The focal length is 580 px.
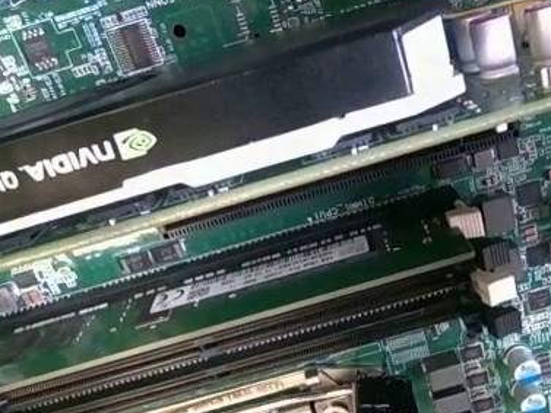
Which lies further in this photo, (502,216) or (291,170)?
(502,216)

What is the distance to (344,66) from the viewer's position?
0.221 feet

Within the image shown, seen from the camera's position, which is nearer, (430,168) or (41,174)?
(41,174)

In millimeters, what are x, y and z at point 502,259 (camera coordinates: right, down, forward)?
(54, 13, 133)

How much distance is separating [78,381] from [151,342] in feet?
0.168

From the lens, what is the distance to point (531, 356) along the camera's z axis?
0.159 metres

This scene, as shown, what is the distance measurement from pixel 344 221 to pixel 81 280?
0.236 ft

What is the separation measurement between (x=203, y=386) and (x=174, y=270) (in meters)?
0.038

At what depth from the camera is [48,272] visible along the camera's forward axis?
158 mm

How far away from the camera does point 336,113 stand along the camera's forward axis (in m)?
0.069

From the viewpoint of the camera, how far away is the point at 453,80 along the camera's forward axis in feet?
0.233

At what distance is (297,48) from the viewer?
0.068 metres

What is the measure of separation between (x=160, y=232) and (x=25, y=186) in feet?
0.224

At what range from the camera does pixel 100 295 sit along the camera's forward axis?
0.155 m

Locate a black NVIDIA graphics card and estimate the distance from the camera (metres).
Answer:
(165,136), 0.071 metres

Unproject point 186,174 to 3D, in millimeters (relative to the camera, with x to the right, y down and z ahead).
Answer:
(-11, -4, 72)

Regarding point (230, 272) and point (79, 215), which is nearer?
point (79, 215)

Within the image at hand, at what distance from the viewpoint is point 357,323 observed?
0.521 ft
